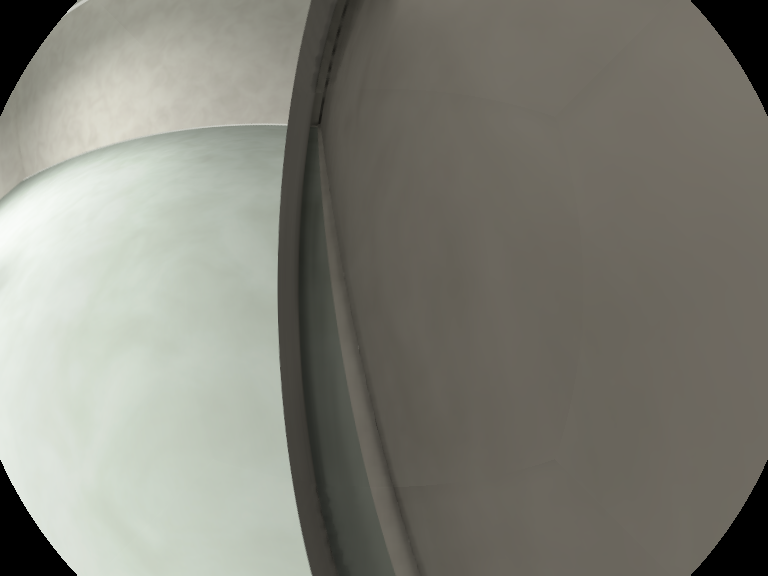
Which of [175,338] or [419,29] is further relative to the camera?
[175,338]

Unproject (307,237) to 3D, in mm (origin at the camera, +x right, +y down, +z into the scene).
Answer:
(-334, -220, 1057)

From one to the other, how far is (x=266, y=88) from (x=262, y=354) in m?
4.027

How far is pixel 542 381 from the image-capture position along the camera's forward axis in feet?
0.525

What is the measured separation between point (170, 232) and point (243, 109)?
3.338 m

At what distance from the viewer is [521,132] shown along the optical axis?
0.552 ft

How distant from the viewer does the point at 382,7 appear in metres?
0.522

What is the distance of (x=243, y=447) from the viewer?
0.432m

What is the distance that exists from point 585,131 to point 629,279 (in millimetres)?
104

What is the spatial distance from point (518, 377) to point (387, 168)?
1.499 feet

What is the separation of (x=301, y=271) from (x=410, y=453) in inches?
28.16

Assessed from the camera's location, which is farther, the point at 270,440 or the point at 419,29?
the point at 270,440

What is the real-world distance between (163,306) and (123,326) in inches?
6.82

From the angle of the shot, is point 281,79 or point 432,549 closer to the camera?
point 432,549

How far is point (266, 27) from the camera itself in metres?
1.936

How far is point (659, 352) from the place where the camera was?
0.076m

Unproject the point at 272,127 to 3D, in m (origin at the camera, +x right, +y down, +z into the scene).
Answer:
(-1.577, -2.270, 2.845)

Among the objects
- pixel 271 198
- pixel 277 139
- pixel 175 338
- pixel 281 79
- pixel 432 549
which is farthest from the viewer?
pixel 281 79

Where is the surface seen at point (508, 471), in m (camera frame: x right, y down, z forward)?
(0.117, 0.173, 0.175)

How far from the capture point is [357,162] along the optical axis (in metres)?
0.756

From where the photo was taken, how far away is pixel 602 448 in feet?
0.322

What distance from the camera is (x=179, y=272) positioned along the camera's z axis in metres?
0.731

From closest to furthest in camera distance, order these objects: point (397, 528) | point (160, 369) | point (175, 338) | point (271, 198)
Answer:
point (397, 528)
point (160, 369)
point (175, 338)
point (271, 198)
